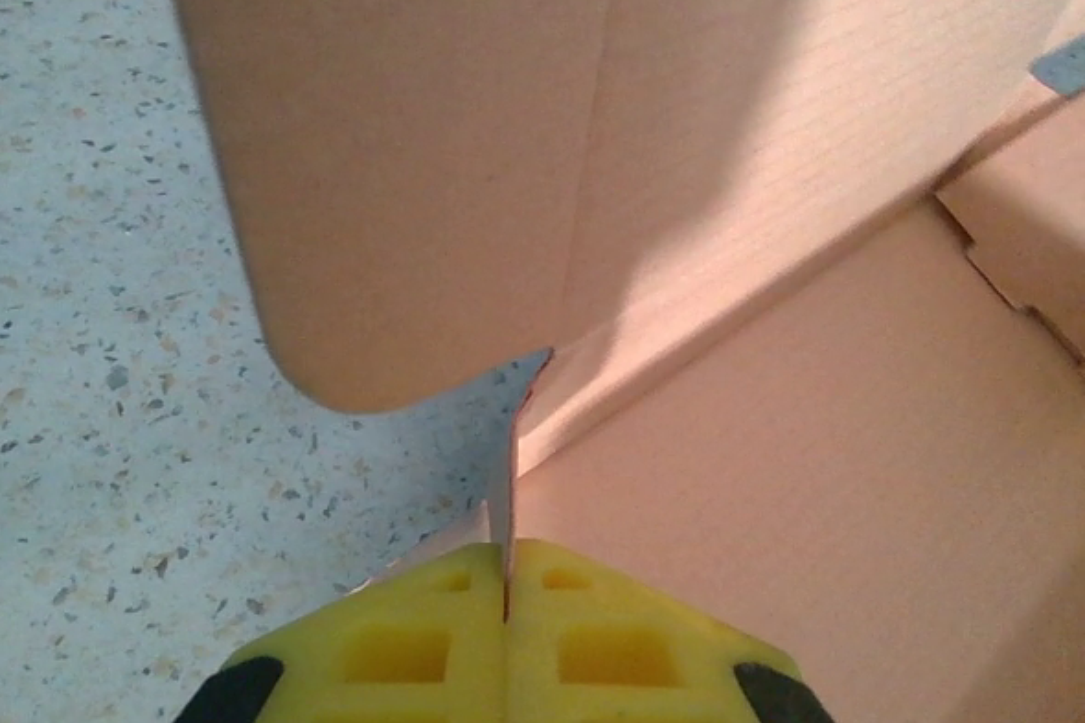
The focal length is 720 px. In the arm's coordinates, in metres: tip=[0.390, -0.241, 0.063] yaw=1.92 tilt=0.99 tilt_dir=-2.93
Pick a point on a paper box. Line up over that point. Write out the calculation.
Paper box: at (791, 490)
Spot straight below the gripper: (450, 624)
Error right in the image ≈ 0.065 m
Error up in the image ≈ 0.025 m
Image right, in the arm's axes = (cos(yaw), sin(yaw)) = (cos(1.92), sin(1.92)) = (-0.342, 0.940)
Image up, in the arm's axes = (-sin(yaw), cos(yaw)) = (-0.940, -0.342)
Move = error right × image right + error up × image up = 0.065 × (-0.342, 0.940) + 0.025 × (-0.940, -0.342) = (-0.046, 0.053) m
Goal = tip + move = (0.390, -0.241) + (-0.046, 0.053) = (0.344, -0.188) m
Distance to move = √((-0.046)² + 0.053²) = 0.070 m
Lined up to begin with (within 0.02 m)? 0.070 ≥ 0.02, so no
